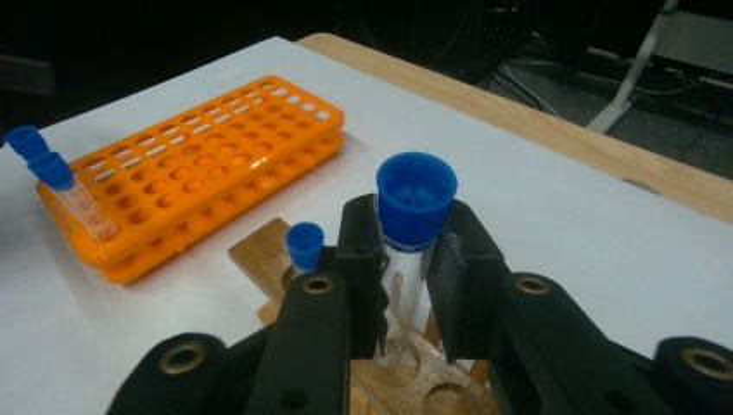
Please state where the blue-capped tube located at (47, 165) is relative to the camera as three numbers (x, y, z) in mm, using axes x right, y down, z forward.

(-177, -23, 207)

